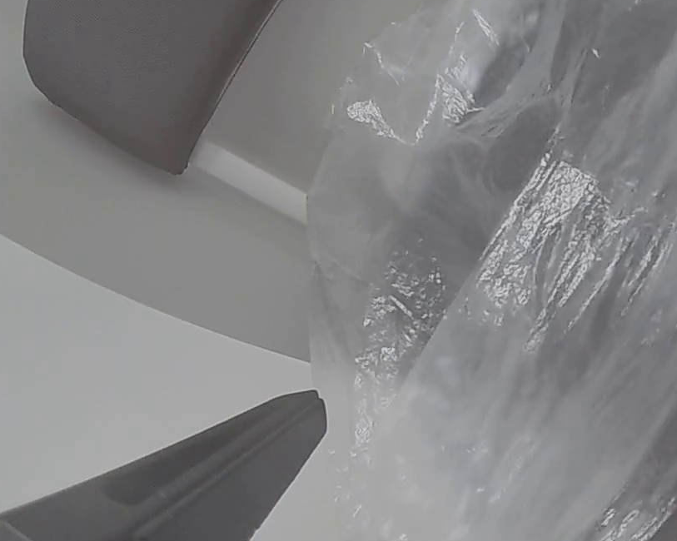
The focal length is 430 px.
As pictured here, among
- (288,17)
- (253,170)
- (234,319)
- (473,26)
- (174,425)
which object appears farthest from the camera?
(288,17)

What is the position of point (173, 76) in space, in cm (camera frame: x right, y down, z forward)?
(-12.9, -13.4, 30.8)

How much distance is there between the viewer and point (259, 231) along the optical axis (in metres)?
0.381

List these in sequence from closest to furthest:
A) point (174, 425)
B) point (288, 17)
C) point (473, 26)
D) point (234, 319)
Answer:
point (473, 26) < point (234, 319) < point (174, 425) < point (288, 17)

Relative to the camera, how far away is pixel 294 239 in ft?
1.301

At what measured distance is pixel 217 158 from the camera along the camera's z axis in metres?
0.364

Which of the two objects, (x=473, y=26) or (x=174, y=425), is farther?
(x=174, y=425)

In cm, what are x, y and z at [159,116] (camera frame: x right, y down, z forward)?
(-14.1, -10.8, 32.2)

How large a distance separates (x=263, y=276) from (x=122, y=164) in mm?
149

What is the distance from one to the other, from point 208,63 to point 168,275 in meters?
0.150

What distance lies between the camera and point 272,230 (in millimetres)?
390

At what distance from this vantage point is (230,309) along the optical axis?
0.987ft

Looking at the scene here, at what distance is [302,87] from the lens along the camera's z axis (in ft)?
1.493

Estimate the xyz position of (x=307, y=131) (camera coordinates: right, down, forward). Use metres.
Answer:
(-0.040, -0.153, 0.484)

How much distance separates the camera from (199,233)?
13.52 inches

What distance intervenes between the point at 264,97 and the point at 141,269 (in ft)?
0.833

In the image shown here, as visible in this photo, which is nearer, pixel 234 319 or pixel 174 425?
pixel 234 319

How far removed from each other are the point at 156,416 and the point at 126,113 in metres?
0.217

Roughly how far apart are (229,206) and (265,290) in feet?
0.314

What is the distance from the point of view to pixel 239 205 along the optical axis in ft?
1.265

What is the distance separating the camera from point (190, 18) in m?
0.292
